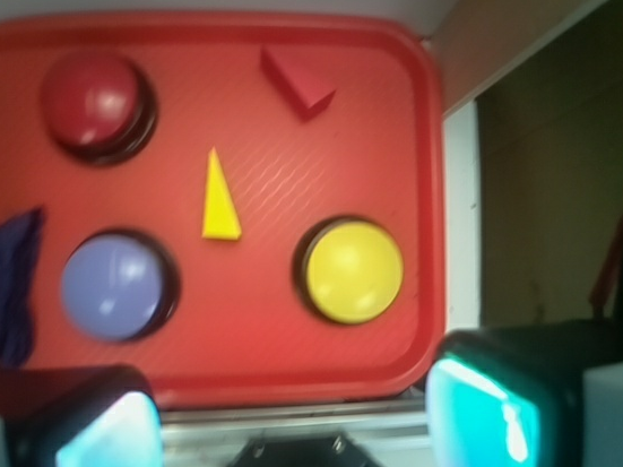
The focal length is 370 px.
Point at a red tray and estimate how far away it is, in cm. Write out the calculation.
Location: (240, 342)
Edge pixels: (194, 12), (201, 405)
Span in pixels = √((201 − 194)² + (405 − 12)²) = 393 px
Real span ≈ 30.7 cm
Distance = focal length × real span ÷ span in pixels = 370 × 30.7 ÷ 393 = 28.9 cm
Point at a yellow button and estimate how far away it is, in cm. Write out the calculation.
Location: (353, 268)
Edge pixels: (354, 221), (354, 323)
Span in pixels = 323 − 221 = 102 px
Real span ≈ 7.6 cm
Distance = focal length × real span ÷ span in pixels = 370 × 7.6 ÷ 102 = 27.6 cm
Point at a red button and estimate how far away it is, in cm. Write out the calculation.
Location: (89, 95)
Edge pixels: (42, 98), (138, 98)
Span in pixels = 138 − 42 = 96 px
Real span ≈ 6.9 cm
Distance = focal length × real span ÷ span in pixels = 370 × 6.9 ÷ 96 = 26.6 cm
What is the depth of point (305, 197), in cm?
30.2
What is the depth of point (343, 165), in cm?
30.6
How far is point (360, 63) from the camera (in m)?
0.310
